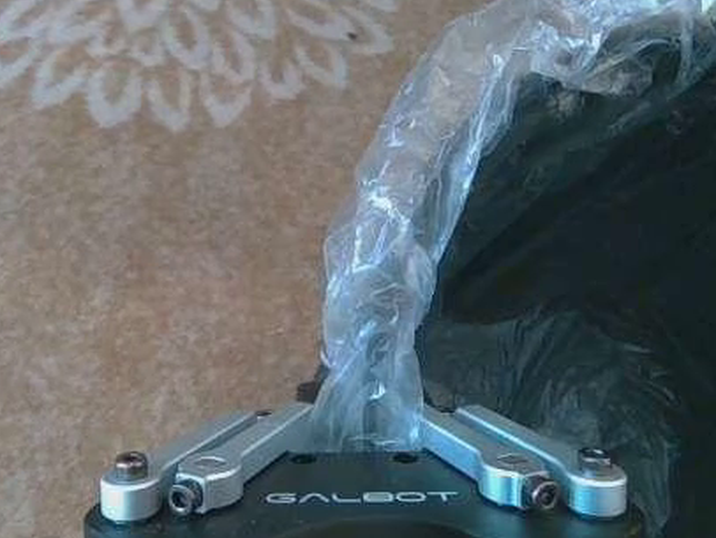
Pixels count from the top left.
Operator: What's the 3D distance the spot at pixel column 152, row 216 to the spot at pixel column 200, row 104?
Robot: Roughly 10.1 cm
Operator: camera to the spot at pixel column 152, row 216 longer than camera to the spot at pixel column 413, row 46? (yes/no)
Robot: No
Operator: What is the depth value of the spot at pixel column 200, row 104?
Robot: Roughly 52.5 cm
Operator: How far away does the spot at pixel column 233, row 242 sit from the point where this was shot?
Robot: Roughly 49.2 cm
